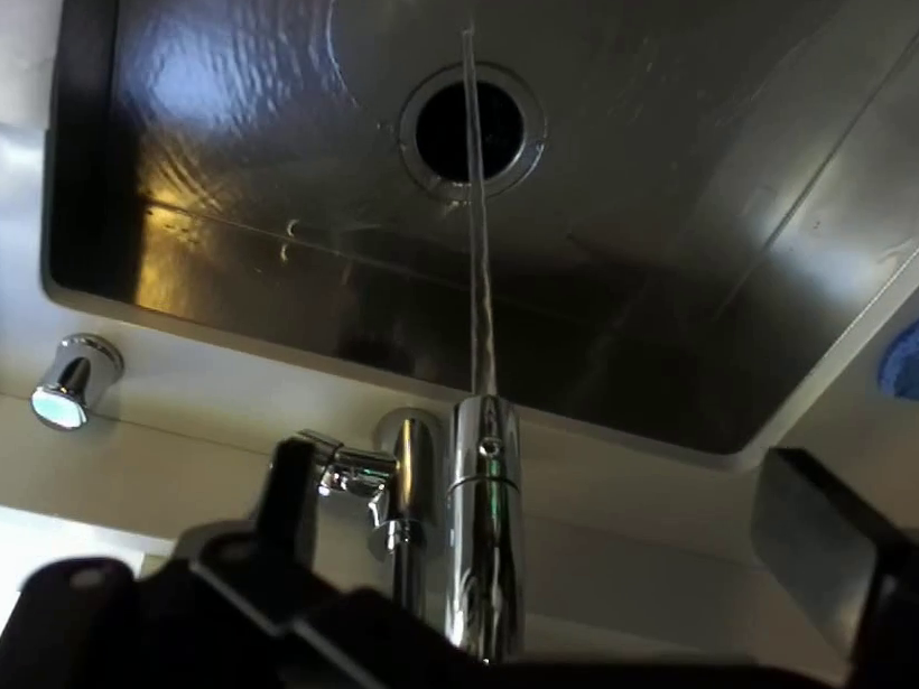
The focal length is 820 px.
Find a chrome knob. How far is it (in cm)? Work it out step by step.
Position in the image: (77, 379)
Edges: (44, 421), (105, 339)
Size in the image = √((105 - 44)² + (421 - 339)²) = 102 px
True size ≈ 7.1 cm
Depth = focal length · true size / size in the image = 820 · 7.1 / 102 = 57.1 cm
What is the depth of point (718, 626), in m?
0.684
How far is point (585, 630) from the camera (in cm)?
64.4
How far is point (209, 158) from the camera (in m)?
0.675
